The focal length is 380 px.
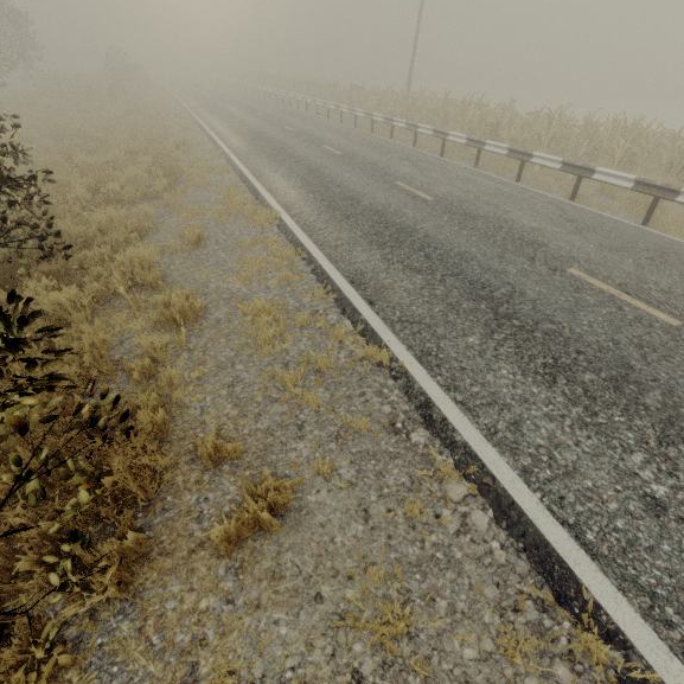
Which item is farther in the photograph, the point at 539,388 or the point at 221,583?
the point at 539,388

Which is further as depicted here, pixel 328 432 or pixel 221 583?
pixel 328 432

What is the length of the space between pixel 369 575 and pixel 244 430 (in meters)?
1.76

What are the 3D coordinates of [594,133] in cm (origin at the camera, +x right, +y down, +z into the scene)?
(914, -758, 1363)

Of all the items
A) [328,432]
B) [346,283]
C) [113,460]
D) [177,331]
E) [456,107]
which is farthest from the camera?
[456,107]

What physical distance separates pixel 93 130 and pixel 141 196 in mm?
11136

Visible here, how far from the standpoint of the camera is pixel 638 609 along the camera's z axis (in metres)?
2.49

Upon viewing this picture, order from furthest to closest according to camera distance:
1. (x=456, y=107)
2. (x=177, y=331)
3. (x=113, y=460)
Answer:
(x=456, y=107), (x=177, y=331), (x=113, y=460)

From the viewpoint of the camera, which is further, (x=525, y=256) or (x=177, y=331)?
(x=525, y=256)

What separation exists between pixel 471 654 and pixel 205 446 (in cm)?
253

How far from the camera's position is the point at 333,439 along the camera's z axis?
12.3ft

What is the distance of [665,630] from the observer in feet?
7.89

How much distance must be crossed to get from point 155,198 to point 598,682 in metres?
11.5

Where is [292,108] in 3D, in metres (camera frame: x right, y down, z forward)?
(-3.58, -16.71, 26.85)

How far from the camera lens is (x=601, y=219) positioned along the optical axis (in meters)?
8.60

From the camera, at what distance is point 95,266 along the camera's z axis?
6371mm

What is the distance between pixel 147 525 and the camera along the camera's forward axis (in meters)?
3.04

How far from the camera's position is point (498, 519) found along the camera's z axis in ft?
10.1

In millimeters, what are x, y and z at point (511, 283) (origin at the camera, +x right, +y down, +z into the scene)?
(2618, -905, 5852)

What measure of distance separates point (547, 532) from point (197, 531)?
2695mm

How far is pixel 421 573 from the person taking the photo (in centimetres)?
280

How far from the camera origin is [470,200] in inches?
366
